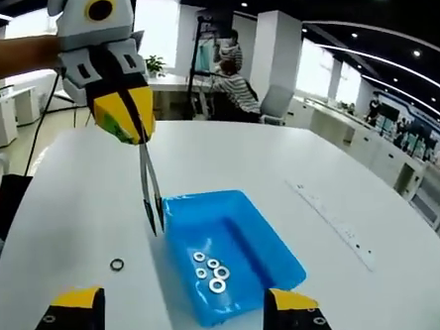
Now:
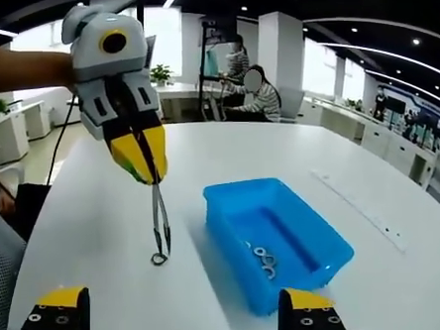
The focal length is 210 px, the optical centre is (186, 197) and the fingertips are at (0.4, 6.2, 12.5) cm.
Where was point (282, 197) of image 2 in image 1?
[243, 210]
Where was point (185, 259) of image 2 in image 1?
[141, 266]
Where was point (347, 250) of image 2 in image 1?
[299, 271]
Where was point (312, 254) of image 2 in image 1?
[268, 269]
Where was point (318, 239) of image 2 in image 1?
[273, 255]
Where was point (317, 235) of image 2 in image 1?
[273, 252]
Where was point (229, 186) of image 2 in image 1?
[189, 198]
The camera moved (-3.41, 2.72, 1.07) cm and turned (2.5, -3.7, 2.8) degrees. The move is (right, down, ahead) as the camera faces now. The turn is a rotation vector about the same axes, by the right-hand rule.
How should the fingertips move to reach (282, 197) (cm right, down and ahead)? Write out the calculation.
Same point in image 1: (243, 210)
Lens distortion: too large to triangulate
Depth by eye ≈ 28.0 cm
Right of the camera ≈ 13.9 cm
Down from the camera ≈ 0.0 cm
From the fingertips = (right, down, depth) - fingertips = (13.9, 0.0, 28.0) - (0.4, 6.2, 12.5) = (13.5, -6.2, 15.5) cm
Between the fingers? no
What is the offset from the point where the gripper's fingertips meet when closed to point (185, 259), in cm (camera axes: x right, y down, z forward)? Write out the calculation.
Same point in image 1: (141, 266)
Lens distortion: too large to triangulate
Depth by eye ≈ 23.6 cm
Right of the camera = (x - centre x) × depth / focal length = (185 - 186) × 23.6 / 210 = -0.1 cm
Down from the camera = (y - centre y) × depth / focal length = (259 - 197) × 23.6 / 210 = 7.0 cm
From the fingertips = (right, down, depth) - fingertips = (-0.1, 7.0, 23.6) - (0.4, 6.2, 12.5) = (-0.5, 0.8, 11.1) cm
Between the fingers? no
